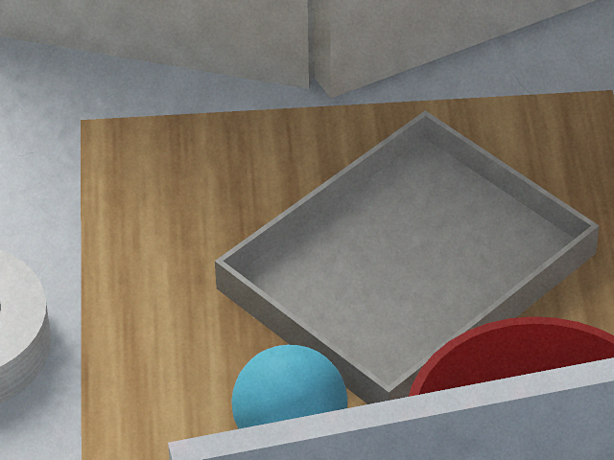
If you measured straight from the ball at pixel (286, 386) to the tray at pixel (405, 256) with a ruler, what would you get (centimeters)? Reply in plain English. A string stretched from the ball at pixel (286, 386) to the tray at pixel (405, 256) would measure 10.7 cm.
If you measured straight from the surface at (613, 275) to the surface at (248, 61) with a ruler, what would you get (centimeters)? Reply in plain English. A string stretched from the surface at (613, 275) to the surface at (248, 61) would measure 17.6 cm.
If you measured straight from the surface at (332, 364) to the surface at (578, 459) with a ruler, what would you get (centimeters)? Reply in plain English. A string stretched from the surface at (332, 364) to the surface at (578, 459) would measure 23.9 cm.
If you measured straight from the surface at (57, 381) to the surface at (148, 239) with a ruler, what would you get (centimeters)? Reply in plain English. A string stretched from the surface at (57, 381) to the surface at (148, 239) would measure 7.5 cm.
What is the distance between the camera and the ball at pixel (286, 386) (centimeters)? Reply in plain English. Relative to the camera, the ball at pixel (286, 386) sits at a depth of 76.5 cm.
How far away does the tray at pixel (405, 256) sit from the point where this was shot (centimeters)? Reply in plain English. Judging by eye, the tray at pixel (405, 256) is 85.4 cm from the camera.
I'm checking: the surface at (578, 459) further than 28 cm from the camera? yep
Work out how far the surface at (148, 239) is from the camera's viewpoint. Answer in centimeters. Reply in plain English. The distance between the lens and the surface at (148, 239) is 86.6 cm.
